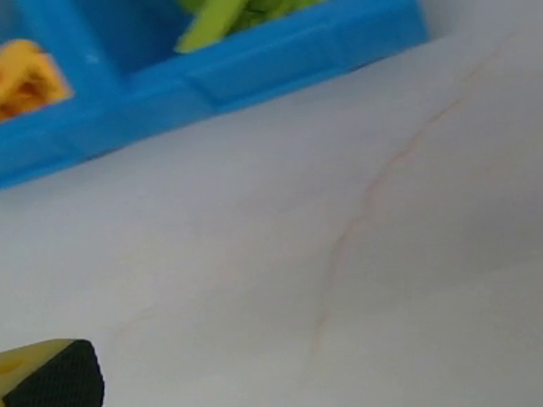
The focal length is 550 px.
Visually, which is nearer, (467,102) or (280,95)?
(467,102)

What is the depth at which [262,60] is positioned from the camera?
0.803 feet

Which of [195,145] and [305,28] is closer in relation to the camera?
[305,28]

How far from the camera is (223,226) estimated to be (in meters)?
0.275

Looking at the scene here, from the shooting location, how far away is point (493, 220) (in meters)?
0.219

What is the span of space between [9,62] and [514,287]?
31.6 cm

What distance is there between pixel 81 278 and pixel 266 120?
0.417 feet

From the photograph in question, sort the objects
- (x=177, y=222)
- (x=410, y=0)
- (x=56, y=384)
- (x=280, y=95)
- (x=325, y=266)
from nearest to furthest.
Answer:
1. (x=56, y=384)
2. (x=410, y=0)
3. (x=325, y=266)
4. (x=280, y=95)
5. (x=177, y=222)

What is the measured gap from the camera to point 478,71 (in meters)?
0.248

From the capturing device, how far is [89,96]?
26.2 centimetres

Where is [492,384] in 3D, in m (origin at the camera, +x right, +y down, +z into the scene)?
(0.081, 0.067, 0.196)

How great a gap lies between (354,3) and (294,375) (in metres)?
0.157

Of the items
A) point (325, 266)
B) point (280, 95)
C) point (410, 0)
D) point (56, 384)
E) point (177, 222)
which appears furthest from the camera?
point (177, 222)

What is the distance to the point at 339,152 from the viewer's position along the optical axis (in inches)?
10.39

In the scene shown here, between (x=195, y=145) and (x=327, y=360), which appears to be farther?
(x=195, y=145)

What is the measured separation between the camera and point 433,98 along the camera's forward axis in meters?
0.253

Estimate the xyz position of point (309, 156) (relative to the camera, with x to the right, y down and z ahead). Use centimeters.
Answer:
(1.9, -2.3, 27.0)

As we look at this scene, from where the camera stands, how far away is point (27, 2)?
0.240 meters

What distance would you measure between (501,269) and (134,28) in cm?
20.9

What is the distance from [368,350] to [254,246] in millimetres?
74

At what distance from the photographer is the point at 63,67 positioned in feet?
0.837

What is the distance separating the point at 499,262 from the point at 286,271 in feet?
0.305

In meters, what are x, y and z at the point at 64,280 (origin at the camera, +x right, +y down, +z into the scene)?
(-0.108, 0.040, 0.305)
